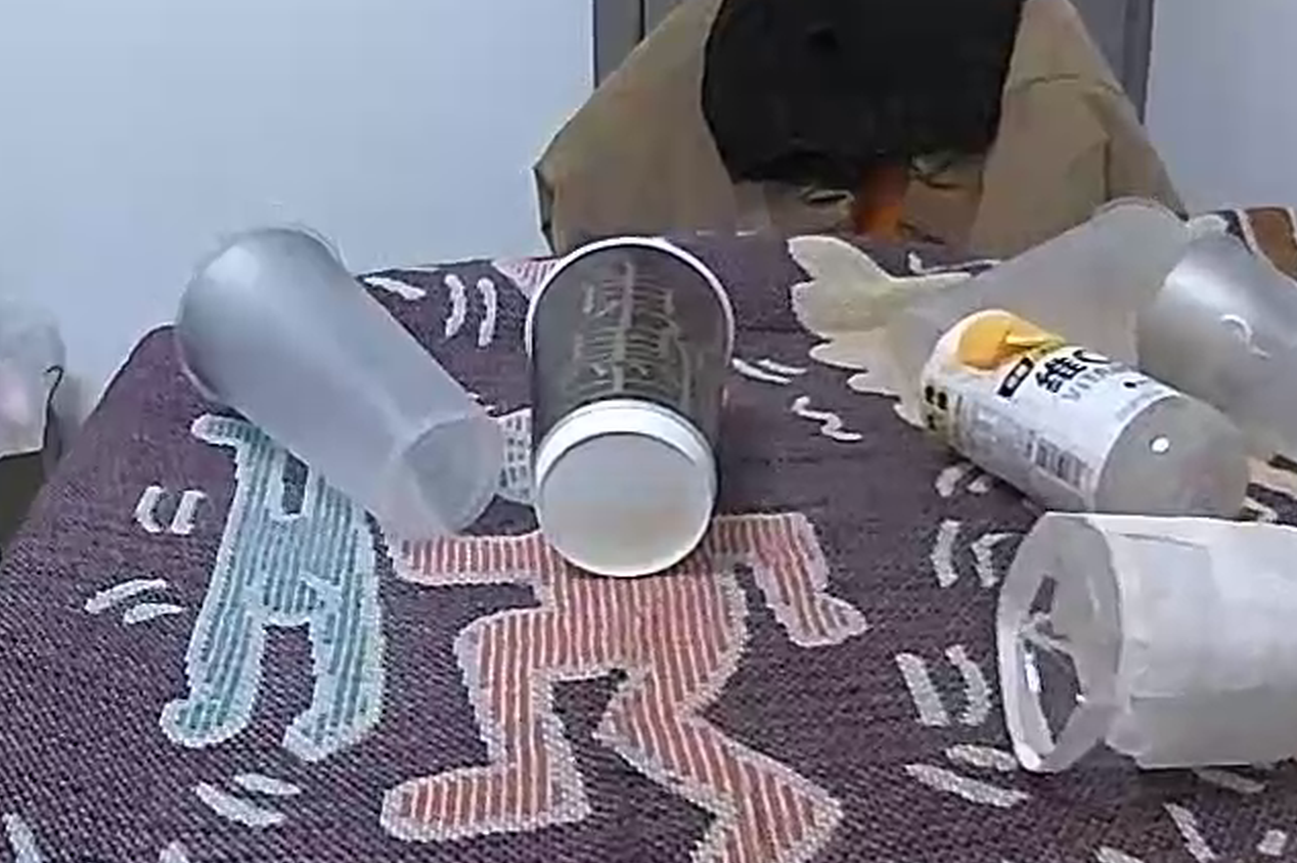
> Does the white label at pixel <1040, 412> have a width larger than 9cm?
No.
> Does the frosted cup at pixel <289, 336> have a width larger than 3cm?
Yes.
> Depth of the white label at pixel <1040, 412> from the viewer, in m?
0.460m from the camera.
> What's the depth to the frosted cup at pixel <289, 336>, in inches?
It's roughly 18.5in from the lens.
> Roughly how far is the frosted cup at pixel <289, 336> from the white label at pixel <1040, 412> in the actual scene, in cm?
Roughly 29.3cm in a straight line.
